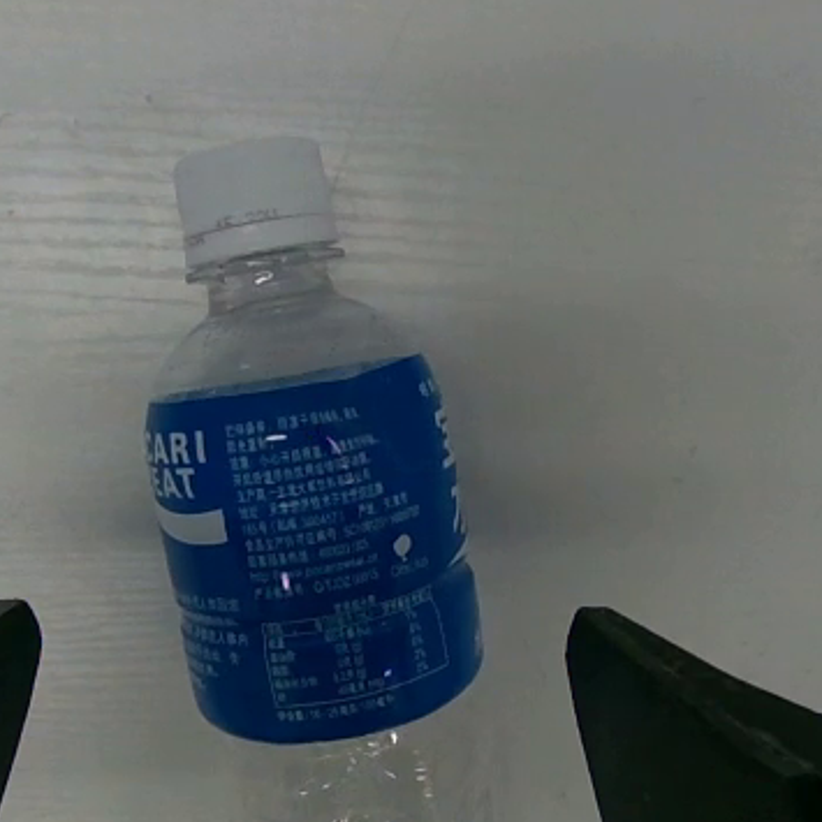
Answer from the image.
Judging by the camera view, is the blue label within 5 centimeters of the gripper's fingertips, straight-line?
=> yes
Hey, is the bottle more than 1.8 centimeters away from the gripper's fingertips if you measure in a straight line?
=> yes
